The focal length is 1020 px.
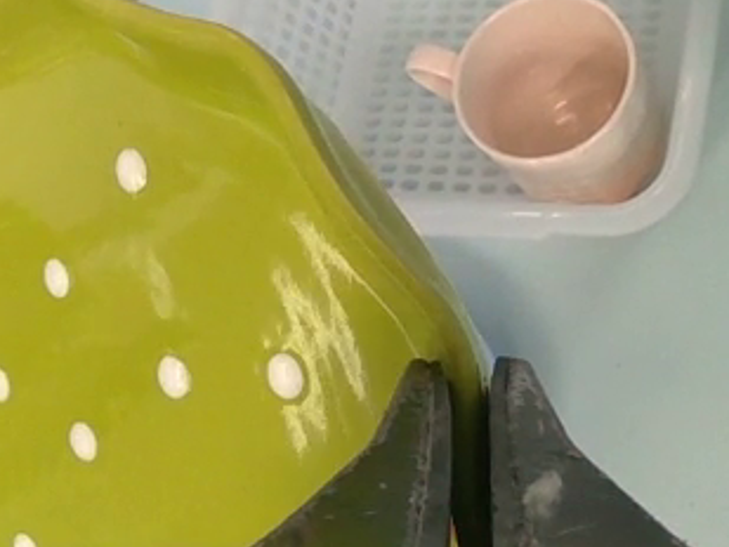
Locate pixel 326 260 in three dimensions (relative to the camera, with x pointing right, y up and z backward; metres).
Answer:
(-0.005, 0.002, -0.162)

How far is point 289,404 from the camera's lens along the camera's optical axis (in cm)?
17.3

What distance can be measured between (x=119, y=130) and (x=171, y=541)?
7.7 centimetres

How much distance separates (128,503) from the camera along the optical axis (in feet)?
0.67

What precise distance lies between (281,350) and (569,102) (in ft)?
1.21

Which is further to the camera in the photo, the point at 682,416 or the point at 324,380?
the point at 682,416

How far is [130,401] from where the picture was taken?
0.20 m

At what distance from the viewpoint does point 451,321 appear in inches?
5.35

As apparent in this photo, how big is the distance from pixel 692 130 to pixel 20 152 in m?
0.30

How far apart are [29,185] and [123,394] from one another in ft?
0.15

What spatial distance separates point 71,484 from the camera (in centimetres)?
21.3

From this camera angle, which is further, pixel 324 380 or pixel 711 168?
pixel 711 168

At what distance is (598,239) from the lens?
53.0cm

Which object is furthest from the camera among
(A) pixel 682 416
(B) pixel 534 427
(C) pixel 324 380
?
(A) pixel 682 416

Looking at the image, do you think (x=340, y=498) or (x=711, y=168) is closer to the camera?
(x=340, y=498)

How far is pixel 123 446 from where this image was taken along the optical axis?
203mm

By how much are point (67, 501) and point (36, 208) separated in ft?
0.20

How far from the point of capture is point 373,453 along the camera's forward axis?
105 millimetres

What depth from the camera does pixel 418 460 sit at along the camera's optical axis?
0.10m

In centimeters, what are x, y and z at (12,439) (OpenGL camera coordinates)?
(-7.3, -3.5, -22.2)

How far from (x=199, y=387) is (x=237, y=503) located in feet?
0.07

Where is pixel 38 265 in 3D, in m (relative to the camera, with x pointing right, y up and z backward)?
(-0.063, 0.002, -0.206)

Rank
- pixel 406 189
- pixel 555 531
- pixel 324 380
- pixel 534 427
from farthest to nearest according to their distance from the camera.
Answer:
1. pixel 406 189
2. pixel 324 380
3. pixel 534 427
4. pixel 555 531
